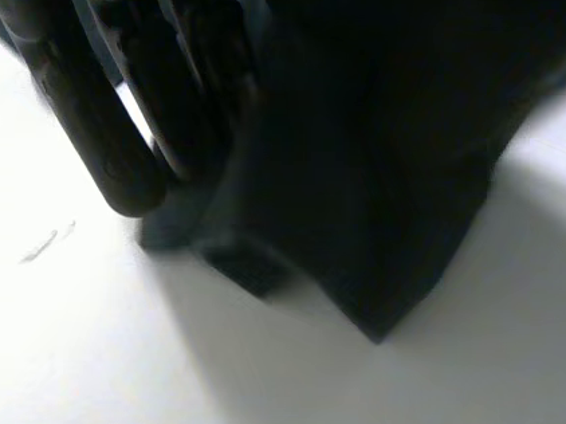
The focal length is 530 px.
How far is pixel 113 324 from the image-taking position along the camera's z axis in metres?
0.16

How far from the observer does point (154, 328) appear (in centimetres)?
15.1

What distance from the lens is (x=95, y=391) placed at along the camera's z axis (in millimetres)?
146

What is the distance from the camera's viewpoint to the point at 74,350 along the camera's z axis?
159 millimetres

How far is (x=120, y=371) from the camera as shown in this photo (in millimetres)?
146

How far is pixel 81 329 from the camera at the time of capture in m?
0.16

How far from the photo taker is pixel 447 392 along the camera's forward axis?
0.11 meters

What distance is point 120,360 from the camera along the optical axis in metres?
0.15

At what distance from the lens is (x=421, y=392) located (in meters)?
0.11
